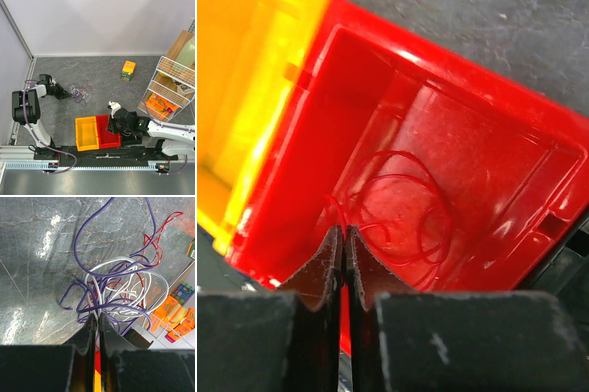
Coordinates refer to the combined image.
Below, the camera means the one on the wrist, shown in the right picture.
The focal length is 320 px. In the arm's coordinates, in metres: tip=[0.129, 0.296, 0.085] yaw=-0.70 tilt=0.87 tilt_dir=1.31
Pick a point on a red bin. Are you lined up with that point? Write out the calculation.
Red bin: pixel (546, 139)
Spot straight below the gripper: (390, 213)
Error right in the picture: about 0.080 m
Error up in the picture: about 0.042 m
Picture right, in the arm's axes = (cos(yaw), sin(yaw)) = (cos(-0.70), sin(-0.70)) = (0.765, -0.644)
Picture up, in the arm's axes = (-sin(yaw), cos(yaw)) = (0.644, 0.765)
Move = error right * picture right + error up * picture up = 0.080 * (0.765, -0.644) + 0.042 * (0.644, 0.765) = (0.088, -0.019) m
Goal = tip + move = (0.129, 0.296) + (0.088, -0.019) = (0.217, 0.277) m
Distance to move = sqrt(0.088^2 + (-0.019)^2) = 0.090 m
Lined up (within 0.02 m)? 0.090 >= 0.02, so no
